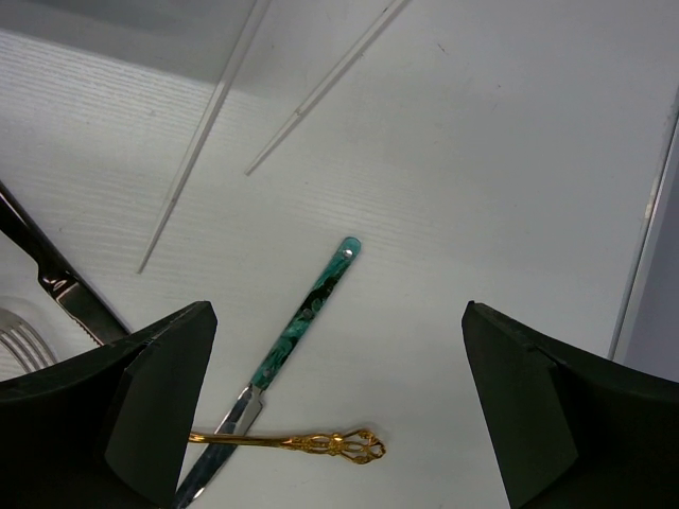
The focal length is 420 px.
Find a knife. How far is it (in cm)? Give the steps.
Position in the image: (59, 280)
Edges: (38, 280), (63, 258)
Span in the image = √((63 − 38)² + (280 − 258)²) = 33 px
Actual span ≈ 2.0 cm
Distance = focal length × actual span / span in the image = 420 × 2.0 / 33 = 25.5 cm
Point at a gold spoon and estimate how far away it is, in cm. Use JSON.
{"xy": [359, 445], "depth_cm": 28.7}
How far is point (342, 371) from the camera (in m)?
0.284
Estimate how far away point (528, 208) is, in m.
0.291
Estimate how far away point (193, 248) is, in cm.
26.3
